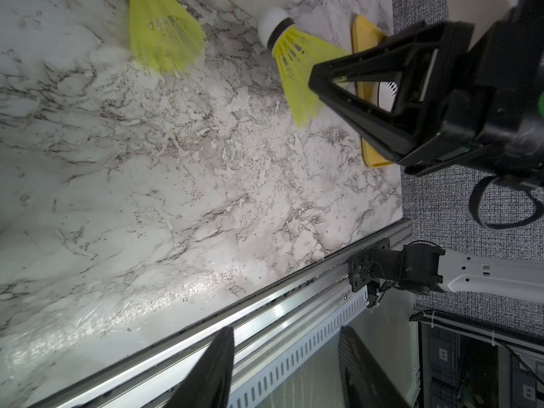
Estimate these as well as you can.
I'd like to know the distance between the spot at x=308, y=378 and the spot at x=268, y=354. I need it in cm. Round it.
11 centimetres
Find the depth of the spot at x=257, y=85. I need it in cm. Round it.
31 centimetres
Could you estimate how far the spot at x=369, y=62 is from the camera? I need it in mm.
125 millimetres
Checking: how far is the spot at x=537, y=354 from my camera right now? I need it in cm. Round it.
52 centimetres
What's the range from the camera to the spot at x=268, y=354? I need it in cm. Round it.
31 centimetres
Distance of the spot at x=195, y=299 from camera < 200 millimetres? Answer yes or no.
No
